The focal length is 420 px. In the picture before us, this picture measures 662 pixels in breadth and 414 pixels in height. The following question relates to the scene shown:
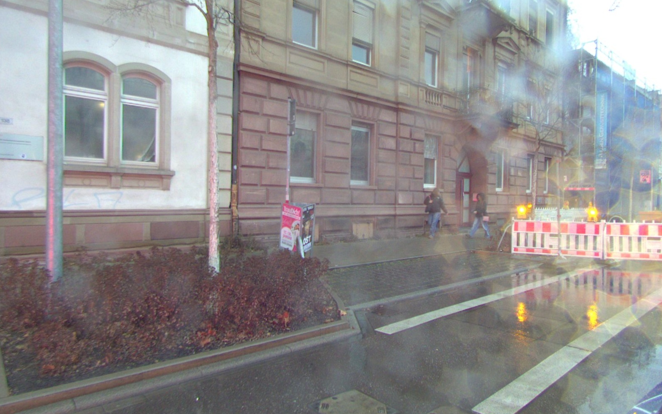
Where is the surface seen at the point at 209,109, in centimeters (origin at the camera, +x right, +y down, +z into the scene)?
(-283, -218, 947)

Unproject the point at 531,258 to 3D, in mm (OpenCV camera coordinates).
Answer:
(5346, 1329, 11343)

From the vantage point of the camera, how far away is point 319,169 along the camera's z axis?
11867 mm

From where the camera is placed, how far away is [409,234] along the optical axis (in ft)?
46.5

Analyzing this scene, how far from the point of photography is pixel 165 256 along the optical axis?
863cm

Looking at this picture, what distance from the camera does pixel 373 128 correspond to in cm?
1336

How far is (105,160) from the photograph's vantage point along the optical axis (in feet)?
27.1

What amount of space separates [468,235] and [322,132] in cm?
703

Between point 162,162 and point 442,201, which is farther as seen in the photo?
point 442,201

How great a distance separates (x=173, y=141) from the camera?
902 centimetres

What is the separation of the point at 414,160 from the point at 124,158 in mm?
9381

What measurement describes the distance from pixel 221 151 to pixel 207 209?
4.43ft

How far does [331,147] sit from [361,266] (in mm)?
4211

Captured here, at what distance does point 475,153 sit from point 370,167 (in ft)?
22.8

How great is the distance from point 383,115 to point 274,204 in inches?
198

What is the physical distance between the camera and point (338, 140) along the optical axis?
12.1m

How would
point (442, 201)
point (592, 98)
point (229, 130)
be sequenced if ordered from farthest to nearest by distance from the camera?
point (592, 98), point (442, 201), point (229, 130)

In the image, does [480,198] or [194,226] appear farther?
[480,198]

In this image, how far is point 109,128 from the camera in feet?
26.9

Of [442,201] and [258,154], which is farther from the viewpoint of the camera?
[442,201]

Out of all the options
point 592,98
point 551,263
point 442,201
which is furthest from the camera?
point 592,98

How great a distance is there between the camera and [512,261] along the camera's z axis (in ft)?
34.6

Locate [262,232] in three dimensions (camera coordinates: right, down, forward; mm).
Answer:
(-1729, 606, 10380)
